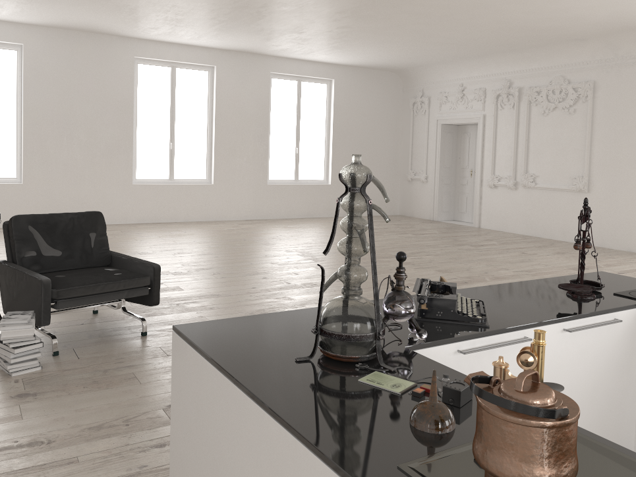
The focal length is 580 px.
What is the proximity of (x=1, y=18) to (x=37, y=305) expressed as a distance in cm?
819

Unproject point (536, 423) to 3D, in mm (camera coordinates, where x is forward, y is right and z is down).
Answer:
(967, 350, 296)

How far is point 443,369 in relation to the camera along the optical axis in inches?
72.2

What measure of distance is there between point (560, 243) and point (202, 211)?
7447mm

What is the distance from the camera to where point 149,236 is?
10360 millimetres

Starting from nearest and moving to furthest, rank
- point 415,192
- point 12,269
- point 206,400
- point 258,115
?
point 206,400 < point 12,269 < point 258,115 < point 415,192

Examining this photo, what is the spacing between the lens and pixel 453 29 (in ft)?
32.6

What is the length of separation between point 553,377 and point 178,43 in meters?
11.4

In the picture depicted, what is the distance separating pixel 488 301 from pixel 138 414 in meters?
2.10

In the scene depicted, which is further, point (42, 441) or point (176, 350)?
point (42, 441)

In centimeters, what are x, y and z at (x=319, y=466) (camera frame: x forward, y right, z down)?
(132, 0, 50)

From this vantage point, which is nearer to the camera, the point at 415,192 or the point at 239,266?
the point at 239,266

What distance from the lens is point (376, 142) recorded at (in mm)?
15168

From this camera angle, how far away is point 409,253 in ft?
31.0

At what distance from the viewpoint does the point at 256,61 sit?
13.1 m

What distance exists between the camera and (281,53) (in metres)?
12.8

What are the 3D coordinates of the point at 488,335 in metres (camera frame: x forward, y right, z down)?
(2.27, 0.65, 0.37)

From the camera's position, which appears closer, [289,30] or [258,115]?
[289,30]

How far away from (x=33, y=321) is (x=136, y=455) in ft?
5.06

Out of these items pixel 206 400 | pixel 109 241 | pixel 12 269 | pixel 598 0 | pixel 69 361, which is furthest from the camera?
pixel 109 241

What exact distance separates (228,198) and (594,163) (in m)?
7.61

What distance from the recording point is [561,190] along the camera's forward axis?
37.8 feet

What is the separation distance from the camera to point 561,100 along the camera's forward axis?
11355 mm
